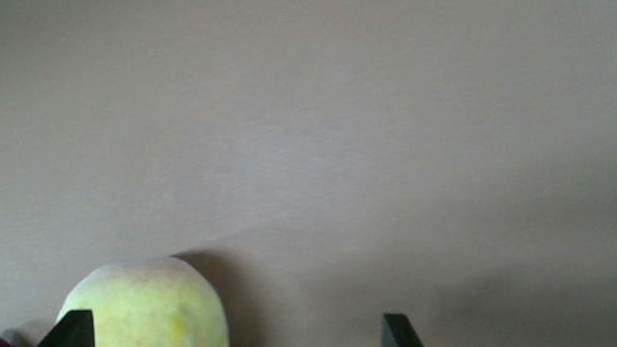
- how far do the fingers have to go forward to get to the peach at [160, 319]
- Close to 5.1 centimeters.
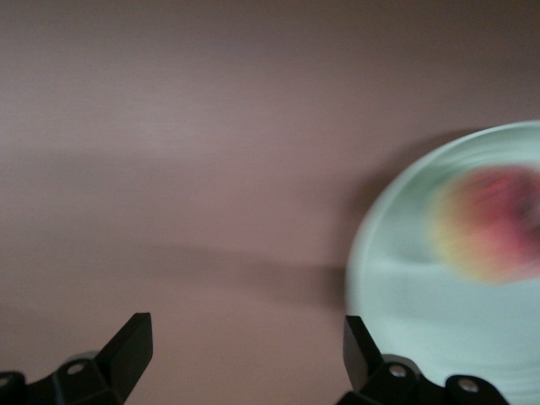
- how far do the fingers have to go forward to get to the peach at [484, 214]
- Close to 7.7 centimeters.
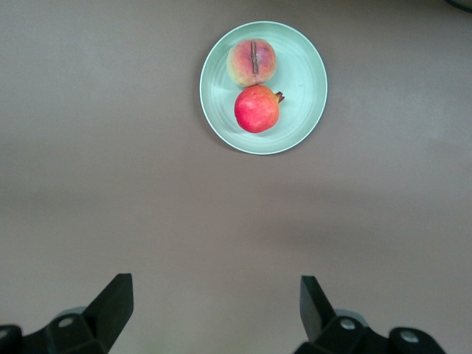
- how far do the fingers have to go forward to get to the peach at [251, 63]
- Close to 30.8 centimeters.
